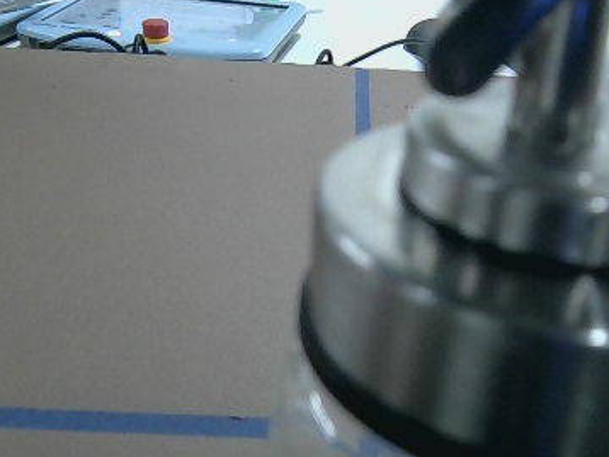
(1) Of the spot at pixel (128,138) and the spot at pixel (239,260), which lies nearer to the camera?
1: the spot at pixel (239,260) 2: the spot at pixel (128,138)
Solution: 1
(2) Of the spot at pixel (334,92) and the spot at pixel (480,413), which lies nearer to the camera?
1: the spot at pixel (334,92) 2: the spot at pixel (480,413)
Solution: 2
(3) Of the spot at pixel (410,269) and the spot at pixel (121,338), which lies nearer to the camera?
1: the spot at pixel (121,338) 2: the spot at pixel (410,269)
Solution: 2
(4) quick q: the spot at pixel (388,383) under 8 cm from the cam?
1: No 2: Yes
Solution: 1
